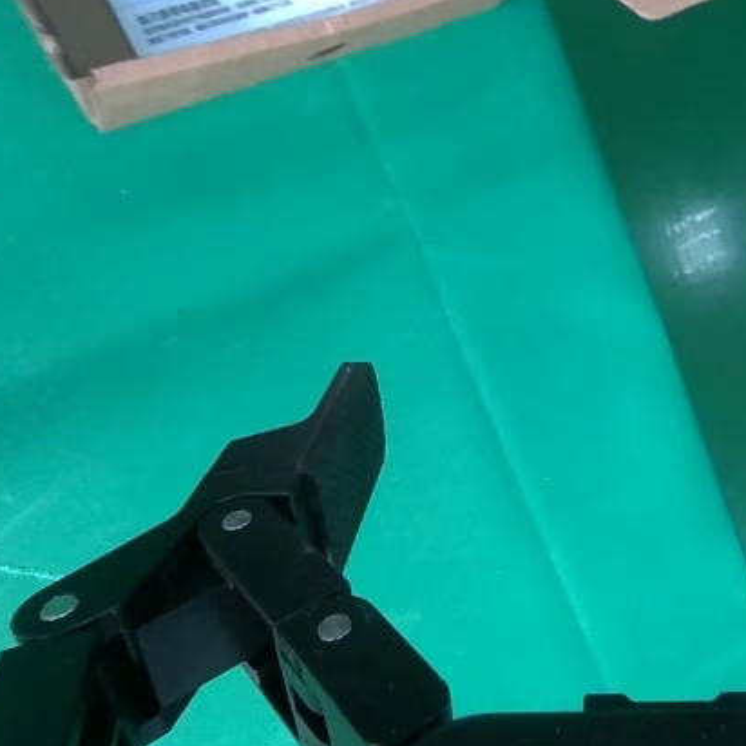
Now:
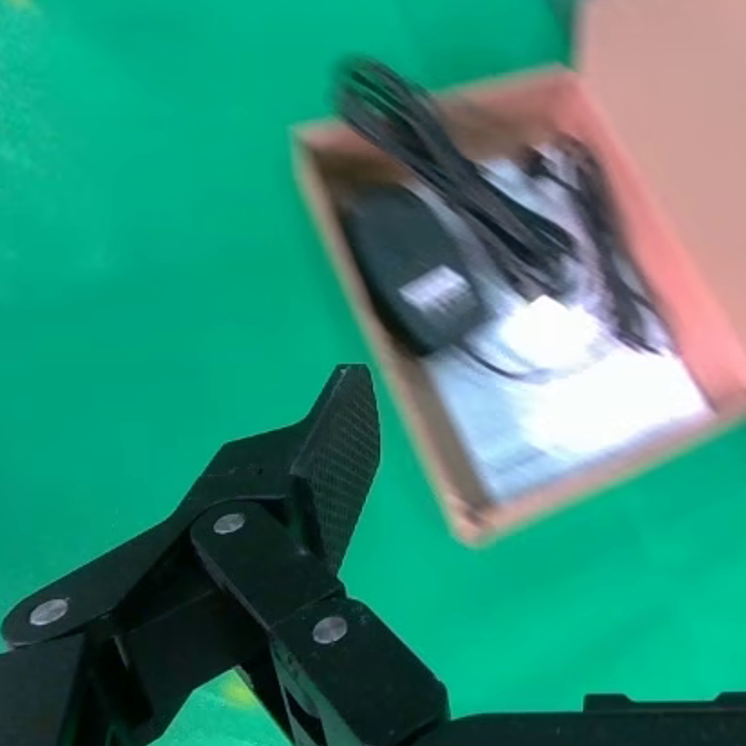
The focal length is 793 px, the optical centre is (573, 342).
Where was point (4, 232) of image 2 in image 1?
out of view
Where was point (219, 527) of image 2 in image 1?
on the gripper
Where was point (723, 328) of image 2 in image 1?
out of view
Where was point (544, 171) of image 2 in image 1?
out of view
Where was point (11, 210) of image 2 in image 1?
out of view
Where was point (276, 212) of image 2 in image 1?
out of view
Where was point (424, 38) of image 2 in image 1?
out of view
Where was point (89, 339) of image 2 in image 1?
out of view
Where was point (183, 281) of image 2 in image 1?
out of view
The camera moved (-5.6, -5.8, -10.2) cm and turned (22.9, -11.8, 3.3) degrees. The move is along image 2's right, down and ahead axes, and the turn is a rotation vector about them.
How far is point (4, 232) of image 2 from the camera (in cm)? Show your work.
Same point in image 1: out of view, so can't triangulate
Estimated depth ≈ 42.3 cm
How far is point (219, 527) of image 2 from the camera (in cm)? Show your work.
Same point in image 1: it moves with the camera, so can't triangulate
Estimated depth ≈ 9.8 cm
